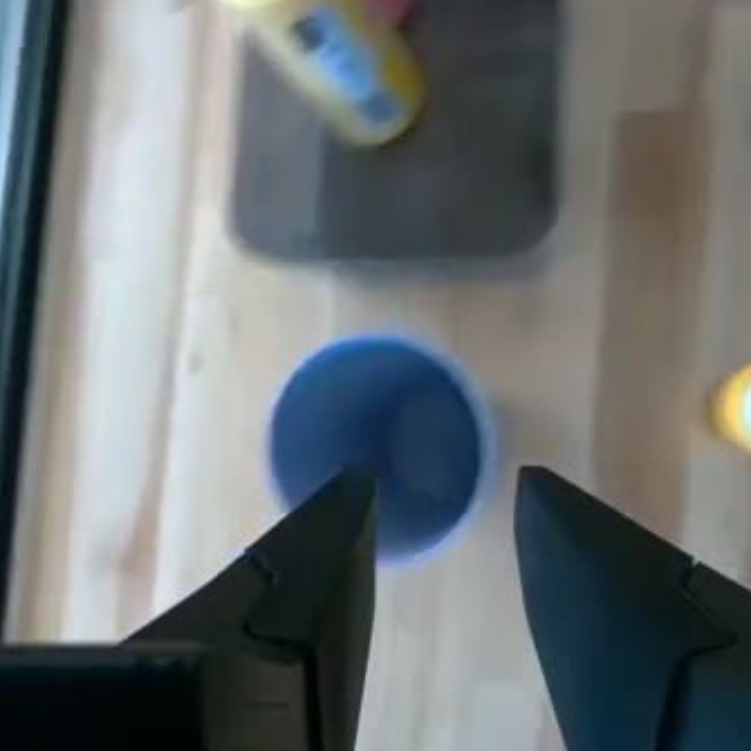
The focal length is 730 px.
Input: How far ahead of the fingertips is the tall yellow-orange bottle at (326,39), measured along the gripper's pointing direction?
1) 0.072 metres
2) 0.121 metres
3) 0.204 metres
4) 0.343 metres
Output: 3)
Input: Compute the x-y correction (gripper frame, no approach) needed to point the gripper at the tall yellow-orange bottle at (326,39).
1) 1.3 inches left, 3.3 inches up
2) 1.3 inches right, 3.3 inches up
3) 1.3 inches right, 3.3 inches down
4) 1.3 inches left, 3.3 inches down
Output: 1)
